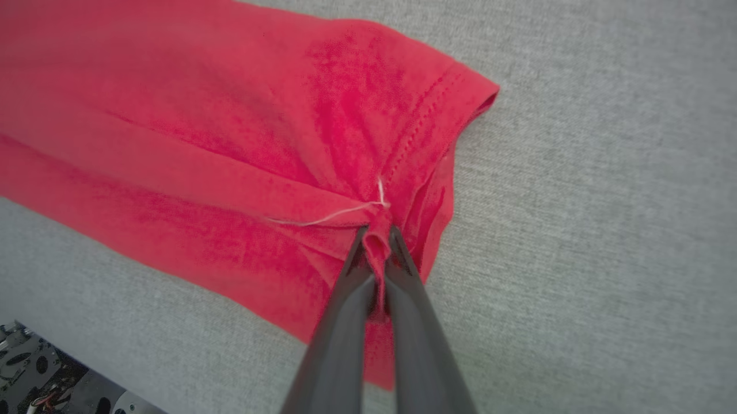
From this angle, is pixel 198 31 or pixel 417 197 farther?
pixel 198 31

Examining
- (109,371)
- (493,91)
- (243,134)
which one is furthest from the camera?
(109,371)

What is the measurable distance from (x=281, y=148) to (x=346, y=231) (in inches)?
1.78

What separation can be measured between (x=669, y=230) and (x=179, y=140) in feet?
0.667

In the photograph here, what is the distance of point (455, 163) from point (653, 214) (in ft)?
0.243

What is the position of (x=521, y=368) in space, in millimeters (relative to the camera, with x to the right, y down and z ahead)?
(58, 61, 104)

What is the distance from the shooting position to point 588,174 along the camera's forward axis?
104mm

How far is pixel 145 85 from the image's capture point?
13.5cm

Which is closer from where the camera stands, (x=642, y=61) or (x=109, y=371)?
(x=642, y=61)

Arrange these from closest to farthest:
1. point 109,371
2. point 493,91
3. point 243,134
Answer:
1. point 493,91
2. point 243,134
3. point 109,371

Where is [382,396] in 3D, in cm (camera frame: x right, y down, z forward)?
(0.7, 7.7, 11.3)

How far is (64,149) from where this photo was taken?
142 mm

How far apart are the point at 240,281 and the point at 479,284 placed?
100mm

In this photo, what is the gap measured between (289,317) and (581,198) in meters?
0.124

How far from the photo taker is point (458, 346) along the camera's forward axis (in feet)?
0.357

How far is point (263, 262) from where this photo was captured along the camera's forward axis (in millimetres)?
122

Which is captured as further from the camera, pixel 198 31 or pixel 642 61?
pixel 198 31

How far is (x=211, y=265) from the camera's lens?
0.418ft

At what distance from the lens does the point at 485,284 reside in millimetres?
108

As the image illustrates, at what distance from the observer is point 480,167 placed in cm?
11.0

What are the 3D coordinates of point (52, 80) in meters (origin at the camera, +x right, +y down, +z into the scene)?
(-0.174, -0.070, 0.147)

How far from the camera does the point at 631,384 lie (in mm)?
97

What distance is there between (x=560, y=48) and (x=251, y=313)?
0.171 metres
